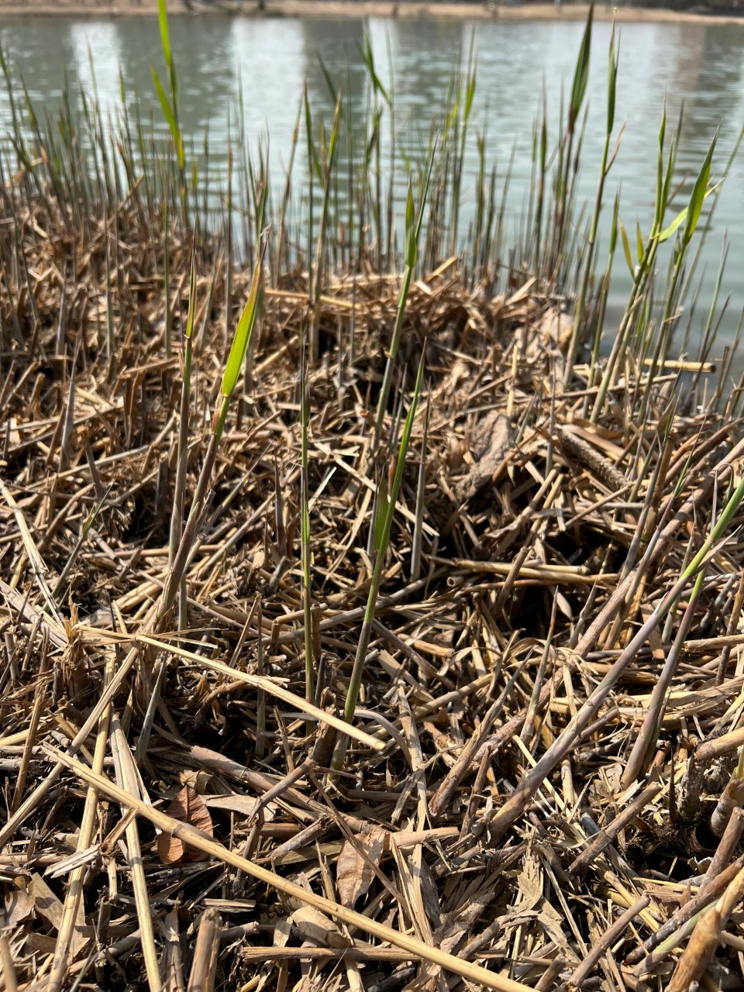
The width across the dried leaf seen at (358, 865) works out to 2.4 centimetres.
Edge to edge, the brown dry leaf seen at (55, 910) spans 2.5 centimetres.
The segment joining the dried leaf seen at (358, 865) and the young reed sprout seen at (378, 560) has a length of 19.3 centimetres.
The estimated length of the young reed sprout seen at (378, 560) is 25.4 centimetres.
